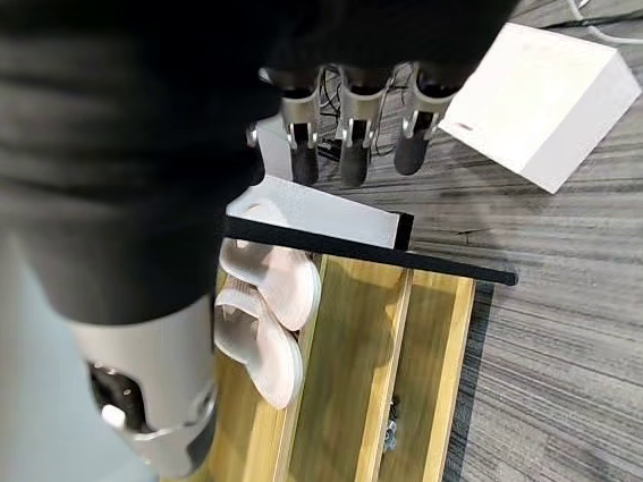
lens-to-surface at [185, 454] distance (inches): 2.9
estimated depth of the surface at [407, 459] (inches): 26.0
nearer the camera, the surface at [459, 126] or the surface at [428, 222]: surface at [459, 126]
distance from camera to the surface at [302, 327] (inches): 15.5
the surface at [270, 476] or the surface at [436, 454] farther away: surface at [436, 454]
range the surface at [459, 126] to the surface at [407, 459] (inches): 24.3
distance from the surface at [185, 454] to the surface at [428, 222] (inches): 32.3
